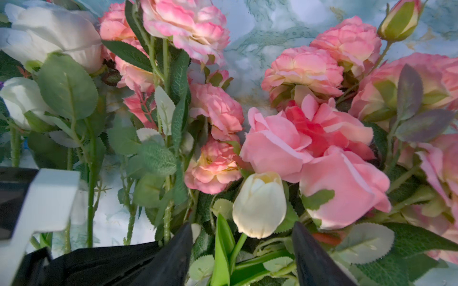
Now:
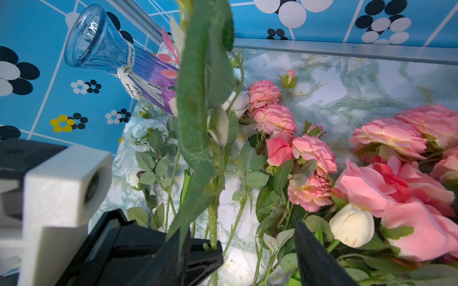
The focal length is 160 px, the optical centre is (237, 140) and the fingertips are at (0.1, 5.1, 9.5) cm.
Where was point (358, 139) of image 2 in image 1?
[269, 81]
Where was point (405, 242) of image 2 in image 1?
[326, 210]
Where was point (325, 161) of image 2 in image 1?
[220, 116]
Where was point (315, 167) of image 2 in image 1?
[208, 128]
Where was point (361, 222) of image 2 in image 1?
[267, 200]
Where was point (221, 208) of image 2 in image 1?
[113, 219]
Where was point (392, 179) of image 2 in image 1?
[307, 126]
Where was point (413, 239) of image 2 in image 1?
[335, 204]
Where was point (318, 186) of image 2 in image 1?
[217, 156]
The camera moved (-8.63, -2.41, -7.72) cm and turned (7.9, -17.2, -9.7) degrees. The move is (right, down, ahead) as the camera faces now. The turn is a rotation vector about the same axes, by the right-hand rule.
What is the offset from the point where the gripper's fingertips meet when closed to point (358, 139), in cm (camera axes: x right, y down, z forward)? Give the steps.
Same point in image 1: (269, 81)
Lens distortion: small, but non-square pixels can throw off triangulation
Depth ≈ 24.1 cm
Right of the camera = (x - centre x) × depth / focal length = (358 - 237) × 24.1 / 160 = 18.2 cm
Down from the camera = (y - centre y) × depth / focal length = (139 - 140) × 24.1 / 160 = -0.2 cm
Offset = (right, down, depth) - fingertips = (18.2, -0.2, 24.1) - (0.1, 5.1, 9.5) = (18.1, -5.3, 14.6) cm
Between the fingers? no
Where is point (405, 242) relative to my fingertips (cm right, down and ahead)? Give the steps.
Same point in image 1: (326, 210)
Lens distortion: small
Corrected for the turn = (326, 210) rotated by (-7.9, 17.2, 9.7) degrees = (396, 287)
Disparity in y = 287 - 242 = 45 px
Pixels from centre = 287 - 140 = 147 px
Depth = (focal length × move down - pixels from centre × move ahead) / disparity = (160 × (-2.41) - 147 × (-7.72)) / 45 = (-385.6 - (-1134.84)) / 45 = 749.24 / 45 = 16.6 cm
Right of the camera ≈ 17.4 cm
Down from the camera ≈ 10.0 cm
Offset = (right, down, depth) - fingertips = (17.4, 10.0, 16.6) - (0.1, 5.1, 9.5) = (17.3, 4.9, 7.1) cm
Between the fingers? no
